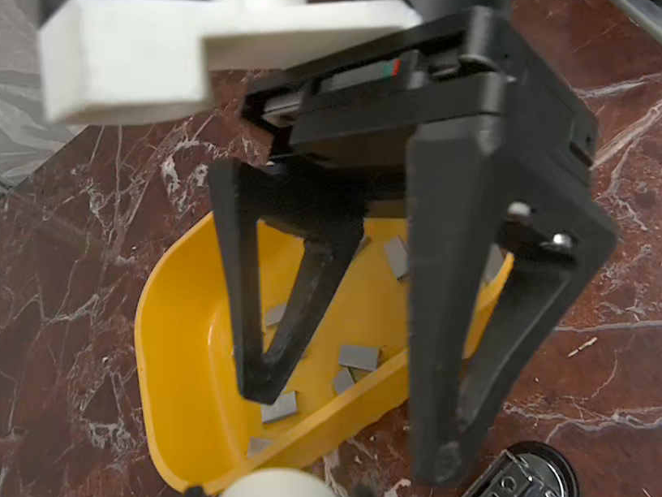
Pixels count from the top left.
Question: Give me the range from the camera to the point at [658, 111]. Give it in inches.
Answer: 12.5 inches.

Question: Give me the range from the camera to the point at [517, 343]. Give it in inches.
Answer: 5.8 inches.

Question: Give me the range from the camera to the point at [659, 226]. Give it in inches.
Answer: 11.6 inches.

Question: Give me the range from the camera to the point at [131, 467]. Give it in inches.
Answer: 16.1 inches.

